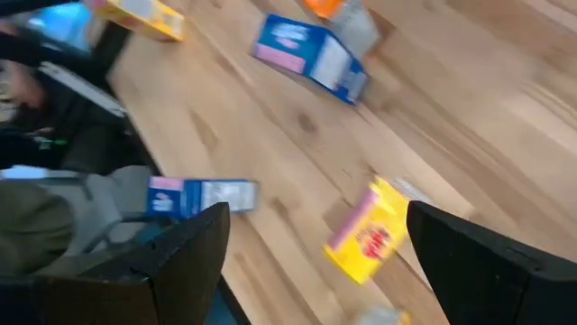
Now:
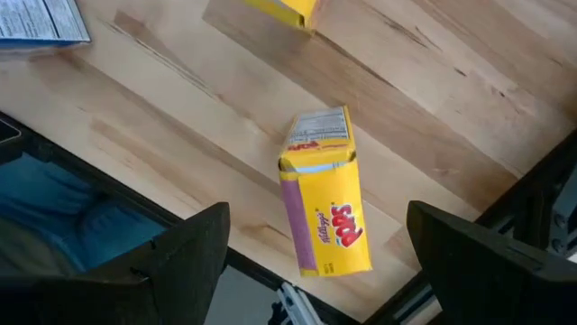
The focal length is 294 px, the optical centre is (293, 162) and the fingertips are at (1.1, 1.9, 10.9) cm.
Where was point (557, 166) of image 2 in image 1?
out of view
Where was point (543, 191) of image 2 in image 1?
out of view
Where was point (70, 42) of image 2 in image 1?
[245, 211]
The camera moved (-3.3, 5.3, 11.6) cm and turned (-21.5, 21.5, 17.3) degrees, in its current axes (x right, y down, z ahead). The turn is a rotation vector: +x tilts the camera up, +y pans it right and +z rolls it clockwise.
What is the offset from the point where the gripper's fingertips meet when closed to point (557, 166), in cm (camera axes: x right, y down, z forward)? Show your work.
Match in image 1: out of view, so can't triangulate
Depth ≈ 24.2 cm
Right of the camera ≈ 22.0 cm
Down from the camera ≈ 0.3 cm
From the fingertips = (right, down, depth) − fingertips = (22.0, 0.3, 24.2) − (1.1, 1.9, 10.9) = (20.9, -1.6, 13.3) cm
Would closing now pinch that exact spot? no
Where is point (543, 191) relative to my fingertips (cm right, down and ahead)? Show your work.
Match in image 1: out of view, so can't triangulate
Depth ≈ 24.3 cm
Right of the camera ≈ 20.9 cm
Down from the camera ≈ 2.4 cm
From the fingertips = (right, down, depth) − fingertips = (20.9, 2.4, 24.3) − (1.1, 1.9, 10.9) = (19.8, 0.5, 13.4) cm
Would closing now pinch that exact spot? no
